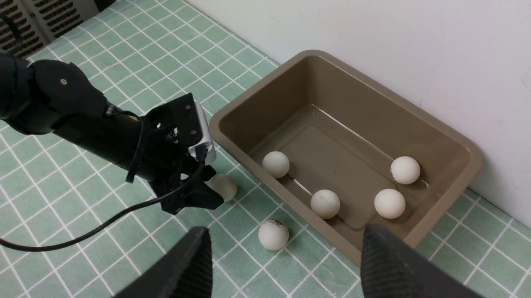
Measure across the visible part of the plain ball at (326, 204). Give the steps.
Real size ~ 3.9 cm
Endpoints: (315, 193), (336, 214)
Size in pixels = sqrt((336 - 315)**2 + (214 - 193)**2) = 30 px
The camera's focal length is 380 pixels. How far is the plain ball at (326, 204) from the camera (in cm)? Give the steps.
Distance = focal length * real size / size in pixels = 380 * 3.9 / 30 = 49.4 cm
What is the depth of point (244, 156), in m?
0.48
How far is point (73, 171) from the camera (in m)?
0.58
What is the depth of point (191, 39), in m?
0.75
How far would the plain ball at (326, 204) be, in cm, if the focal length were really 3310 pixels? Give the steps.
Distance = focal length * real size / size in pixels = 3310 * 3.9 / 30 = 430.3 cm
